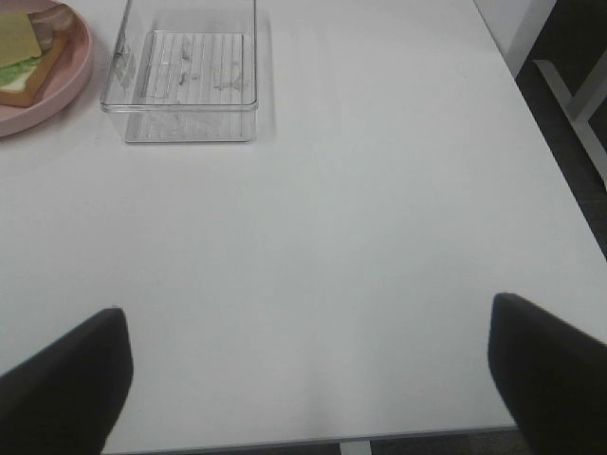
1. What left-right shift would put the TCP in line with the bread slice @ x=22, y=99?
left by 25.2 centimetres
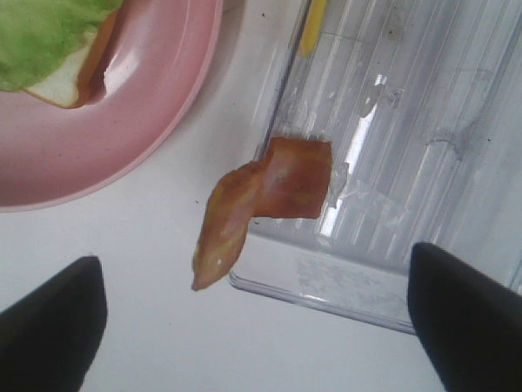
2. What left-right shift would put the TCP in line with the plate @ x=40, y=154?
left by 10.2 centimetres
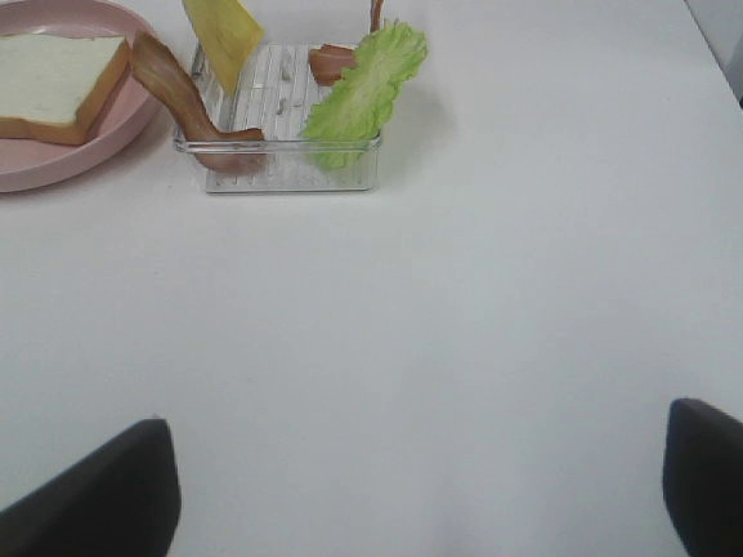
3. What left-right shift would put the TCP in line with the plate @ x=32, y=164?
left by 25.5 centimetres
